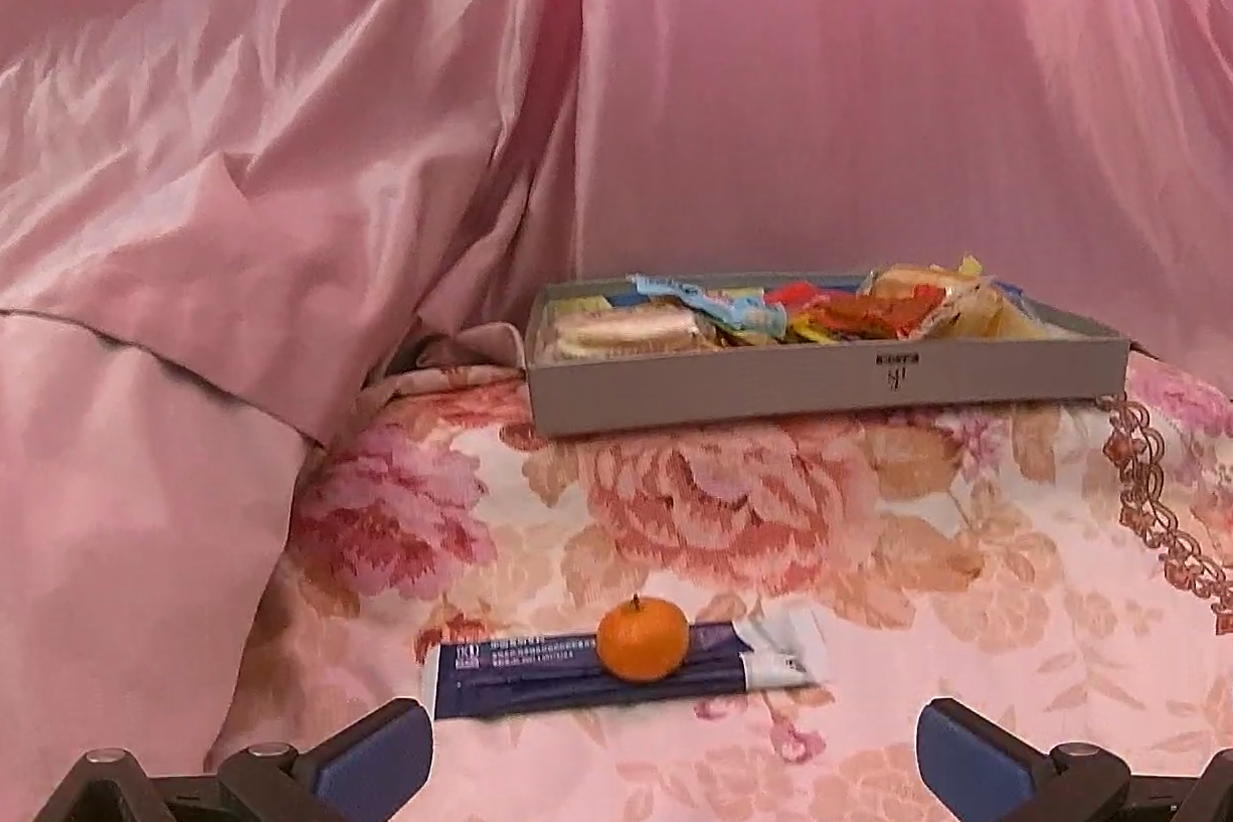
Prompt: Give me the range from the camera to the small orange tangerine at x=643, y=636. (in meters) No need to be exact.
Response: Approximately 0.29 meters

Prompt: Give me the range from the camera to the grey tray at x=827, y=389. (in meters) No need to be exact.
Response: Approximately 0.37 meters

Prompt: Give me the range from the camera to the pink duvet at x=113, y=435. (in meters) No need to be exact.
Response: Approximately 0.22 meters

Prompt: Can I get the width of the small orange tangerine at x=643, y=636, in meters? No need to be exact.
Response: Approximately 0.04 meters

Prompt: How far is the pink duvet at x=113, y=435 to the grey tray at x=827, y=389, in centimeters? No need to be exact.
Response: Approximately 32 centimeters

